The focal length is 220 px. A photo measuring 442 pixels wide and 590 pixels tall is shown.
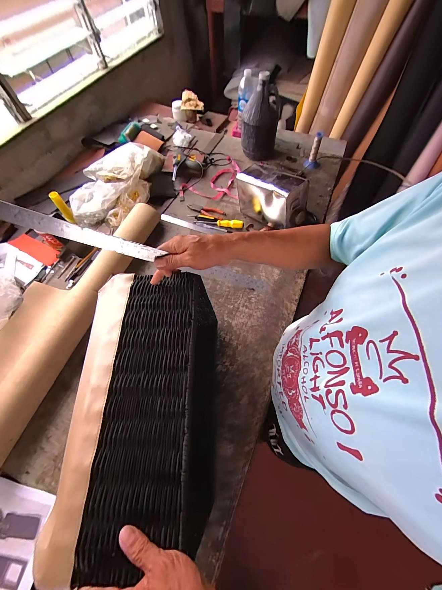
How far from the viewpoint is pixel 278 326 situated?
68.3cm

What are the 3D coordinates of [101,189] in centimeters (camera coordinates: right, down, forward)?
(-46.8, -41.2, 86.1)

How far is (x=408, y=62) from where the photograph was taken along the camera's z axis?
116.5cm

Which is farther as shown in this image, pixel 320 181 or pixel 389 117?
pixel 389 117

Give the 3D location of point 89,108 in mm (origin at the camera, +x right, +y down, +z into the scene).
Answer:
(-690, -975, 1157)

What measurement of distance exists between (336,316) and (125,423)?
329mm

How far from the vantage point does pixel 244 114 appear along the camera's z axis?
0.951 metres

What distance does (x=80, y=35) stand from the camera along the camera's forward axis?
117.4 centimetres

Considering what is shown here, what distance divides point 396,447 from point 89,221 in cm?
109.7

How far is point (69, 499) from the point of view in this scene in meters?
0.270

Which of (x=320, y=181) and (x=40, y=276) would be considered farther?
(x=320, y=181)

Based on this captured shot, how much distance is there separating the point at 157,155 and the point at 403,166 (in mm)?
1504

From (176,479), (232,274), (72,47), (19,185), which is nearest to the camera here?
(176,479)

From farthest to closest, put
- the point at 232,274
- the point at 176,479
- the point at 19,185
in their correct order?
1. the point at 19,185
2. the point at 232,274
3. the point at 176,479

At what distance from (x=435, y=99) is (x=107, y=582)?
2.040 m

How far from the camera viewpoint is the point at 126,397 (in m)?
0.321

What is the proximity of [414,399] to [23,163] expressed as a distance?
58.40 inches

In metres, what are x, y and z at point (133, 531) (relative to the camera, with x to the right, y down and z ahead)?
(-0.098, 0.267, 0.250)

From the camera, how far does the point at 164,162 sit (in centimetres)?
104.8

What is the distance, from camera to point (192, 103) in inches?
48.68

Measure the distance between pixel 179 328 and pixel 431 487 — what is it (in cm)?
32.0

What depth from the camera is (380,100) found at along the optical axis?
1.386 meters

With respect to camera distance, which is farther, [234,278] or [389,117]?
[389,117]
